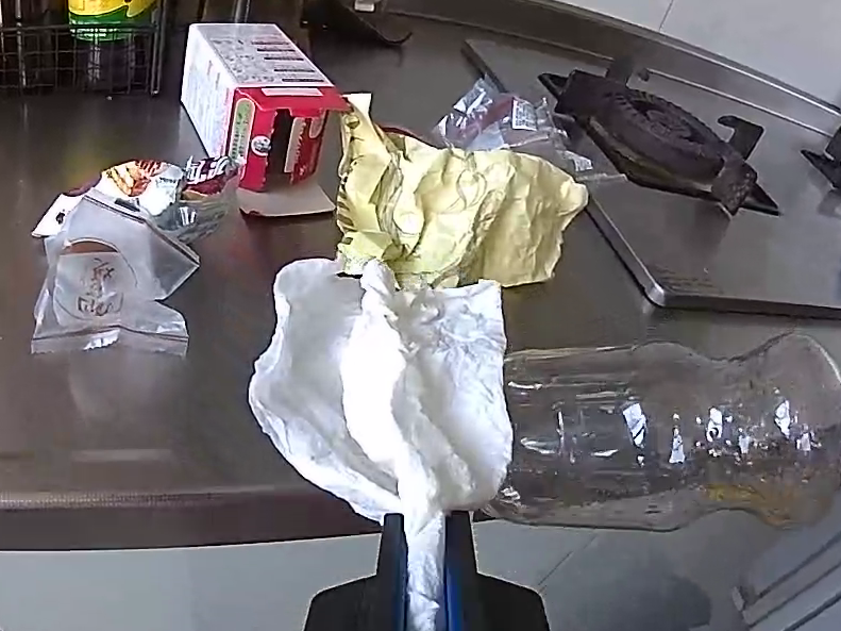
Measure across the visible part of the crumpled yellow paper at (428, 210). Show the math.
True size: about 12.1 cm
Edge pixels: (338, 186), (561, 247)
Size in pixels = sqrt((561 - 338)^2 + (247 - 186)^2) = 231 px
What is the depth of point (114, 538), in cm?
21.5
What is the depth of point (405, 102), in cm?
47.5
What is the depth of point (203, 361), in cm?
25.4
